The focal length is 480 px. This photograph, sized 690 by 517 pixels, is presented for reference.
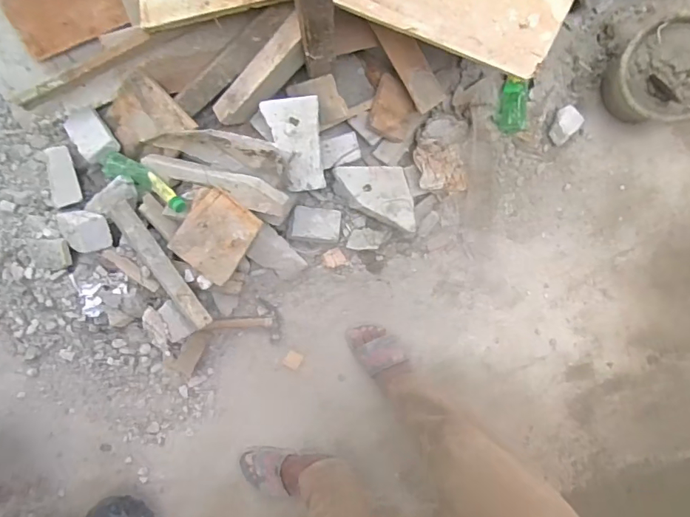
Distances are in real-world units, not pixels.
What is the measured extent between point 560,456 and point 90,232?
1.305 m

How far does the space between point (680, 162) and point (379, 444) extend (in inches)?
42.90

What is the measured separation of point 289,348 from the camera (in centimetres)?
124.0

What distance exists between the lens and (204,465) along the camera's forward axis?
1.255m

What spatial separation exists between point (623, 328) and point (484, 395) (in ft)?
1.323

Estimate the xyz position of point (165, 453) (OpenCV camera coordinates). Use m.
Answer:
(-0.469, 0.510, 1.240)

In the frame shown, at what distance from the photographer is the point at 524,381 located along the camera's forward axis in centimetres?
126.1

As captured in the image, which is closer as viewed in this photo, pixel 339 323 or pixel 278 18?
pixel 278 18

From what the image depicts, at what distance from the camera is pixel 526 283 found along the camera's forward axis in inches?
49.03

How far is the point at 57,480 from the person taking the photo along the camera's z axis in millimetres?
1234

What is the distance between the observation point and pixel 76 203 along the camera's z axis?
114.4cm

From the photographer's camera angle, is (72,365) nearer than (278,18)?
No

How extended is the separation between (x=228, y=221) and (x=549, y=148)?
821mm

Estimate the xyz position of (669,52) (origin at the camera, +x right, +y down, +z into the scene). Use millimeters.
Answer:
(726, -462, 1064)

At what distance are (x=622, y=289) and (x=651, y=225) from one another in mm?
188

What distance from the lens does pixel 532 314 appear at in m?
1.251

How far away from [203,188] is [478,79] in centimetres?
73.1

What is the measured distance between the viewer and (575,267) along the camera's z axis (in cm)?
124.8

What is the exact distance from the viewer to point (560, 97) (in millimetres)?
1230

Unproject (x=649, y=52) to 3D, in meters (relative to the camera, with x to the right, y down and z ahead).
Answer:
(0.674, -0.456, 1.052)

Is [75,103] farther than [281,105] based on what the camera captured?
Yes
